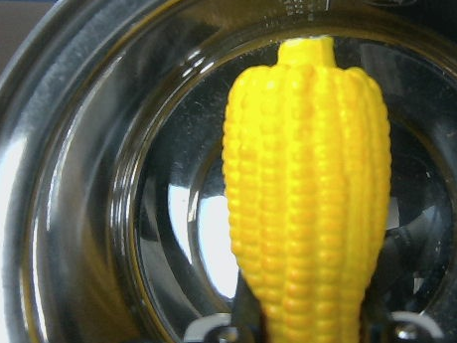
Input: How far the fingers are from the corn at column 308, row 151, in meters? No need to be exact. Tell me briefly.
Output: The gap is 0.06 m.
